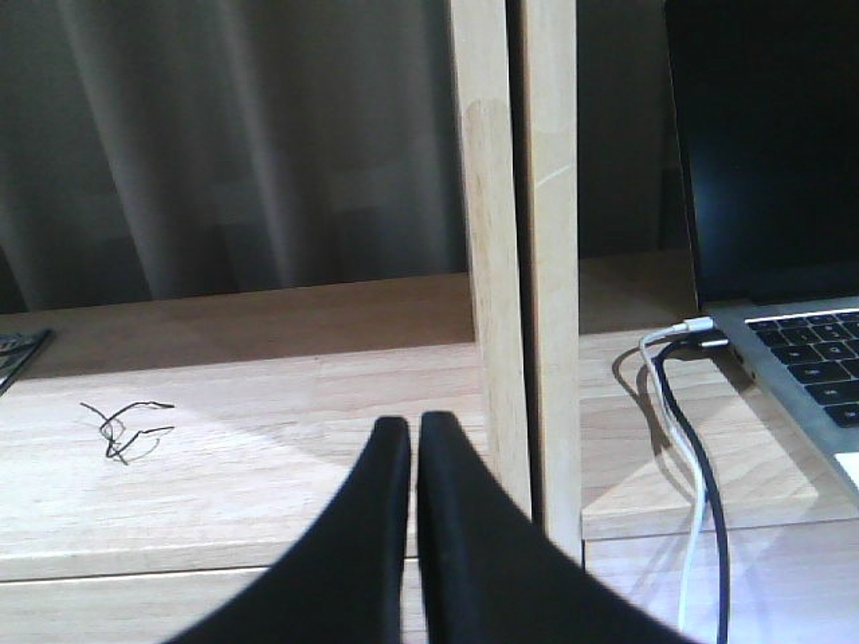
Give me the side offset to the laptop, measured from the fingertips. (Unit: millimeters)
Compared with the fingertips, the laptop sits off to the side by 244 mm right.
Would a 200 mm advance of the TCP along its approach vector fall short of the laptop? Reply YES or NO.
YES
